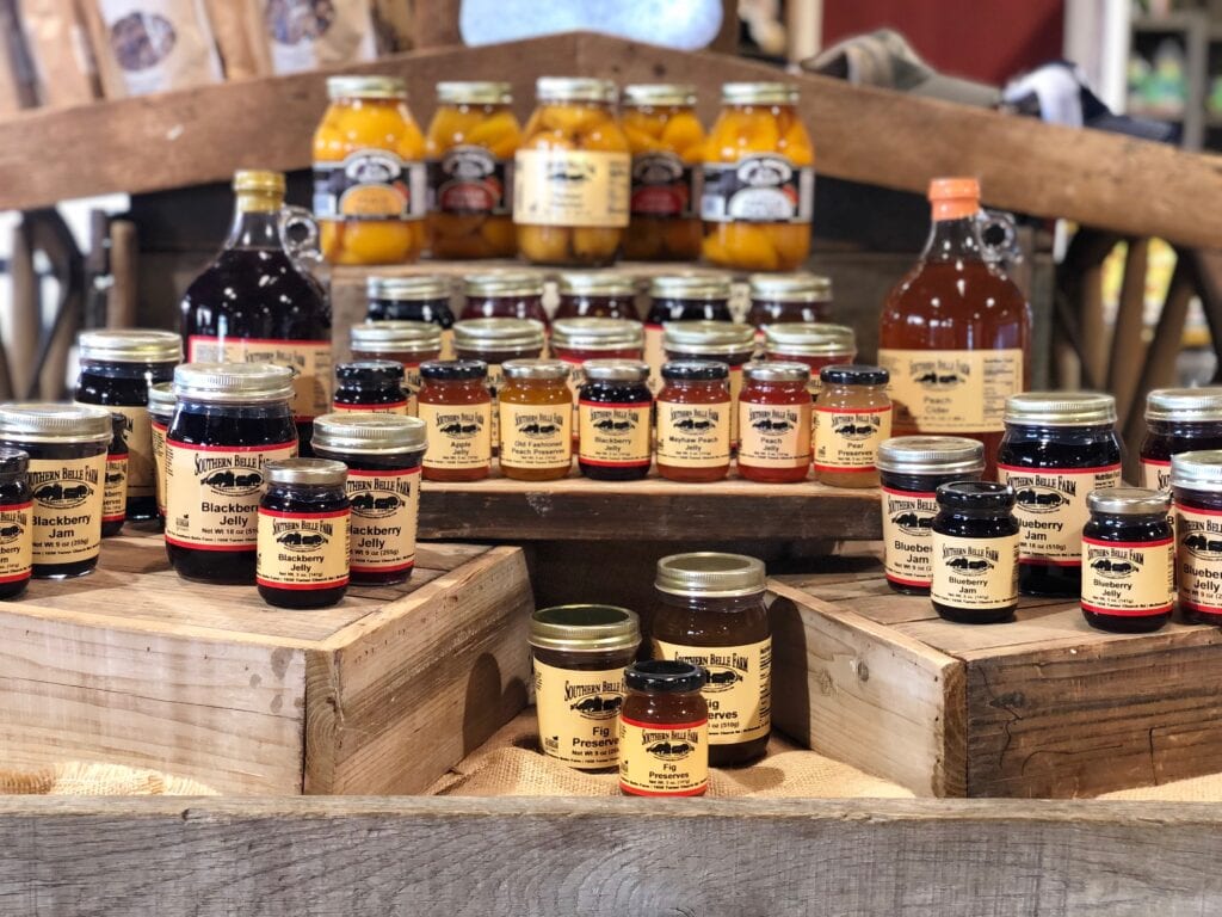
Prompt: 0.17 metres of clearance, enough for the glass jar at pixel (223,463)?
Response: yes

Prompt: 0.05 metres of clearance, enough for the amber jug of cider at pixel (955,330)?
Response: no

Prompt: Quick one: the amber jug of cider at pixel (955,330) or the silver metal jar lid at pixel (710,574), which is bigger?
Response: amber jug of cider

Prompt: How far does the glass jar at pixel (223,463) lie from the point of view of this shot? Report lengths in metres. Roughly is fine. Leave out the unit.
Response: 1.5

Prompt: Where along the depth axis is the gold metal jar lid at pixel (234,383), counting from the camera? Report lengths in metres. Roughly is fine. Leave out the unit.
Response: 1.5

